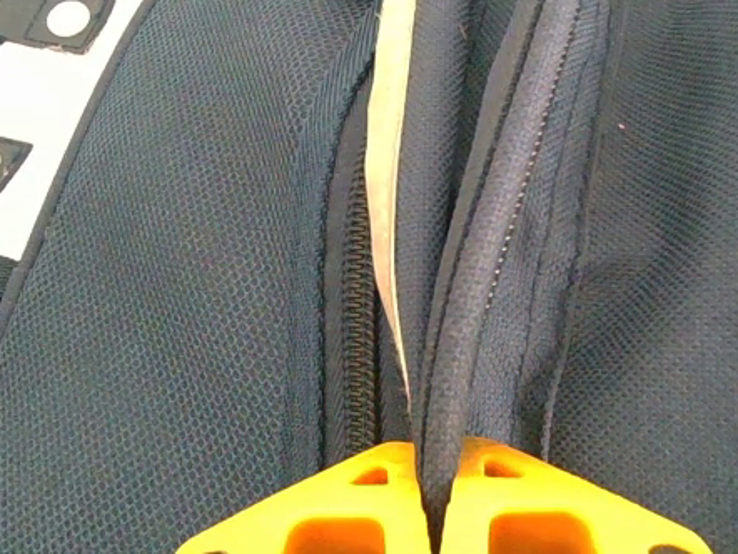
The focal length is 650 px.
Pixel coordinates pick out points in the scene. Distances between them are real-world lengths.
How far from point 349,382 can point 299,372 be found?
11 millimetres

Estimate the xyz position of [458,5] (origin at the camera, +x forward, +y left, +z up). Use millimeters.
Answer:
(90, -13, 39)

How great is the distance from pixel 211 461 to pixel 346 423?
31mm

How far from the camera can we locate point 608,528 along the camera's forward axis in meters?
0.066

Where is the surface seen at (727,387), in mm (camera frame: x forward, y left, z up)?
(86, -49, -15)

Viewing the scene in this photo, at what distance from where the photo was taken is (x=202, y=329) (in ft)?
0.405

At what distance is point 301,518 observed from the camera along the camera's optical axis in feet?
0.241

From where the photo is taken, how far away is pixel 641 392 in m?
0.092

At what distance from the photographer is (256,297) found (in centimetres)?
11.9

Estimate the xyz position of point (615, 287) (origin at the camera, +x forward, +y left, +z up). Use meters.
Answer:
(0.100, -0.039, -0.002)

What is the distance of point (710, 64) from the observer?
0.101 meters

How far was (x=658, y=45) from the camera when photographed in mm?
109

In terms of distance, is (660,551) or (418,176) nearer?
(660,551)

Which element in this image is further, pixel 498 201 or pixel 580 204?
pixel 580 204

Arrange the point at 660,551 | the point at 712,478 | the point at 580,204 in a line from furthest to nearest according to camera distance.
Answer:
the point at 580,204 → the point at 712,478 → the point at 660,551

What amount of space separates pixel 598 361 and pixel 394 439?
0.033m

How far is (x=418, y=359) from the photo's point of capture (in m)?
0.082

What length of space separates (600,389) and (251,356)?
0.059 m

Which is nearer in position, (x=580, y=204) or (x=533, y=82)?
(x=533, y=82)

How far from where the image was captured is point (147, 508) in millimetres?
119

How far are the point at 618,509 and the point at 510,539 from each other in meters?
0.013

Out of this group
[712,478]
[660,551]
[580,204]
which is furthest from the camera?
[580,204]

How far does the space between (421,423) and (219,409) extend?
0.053 meters
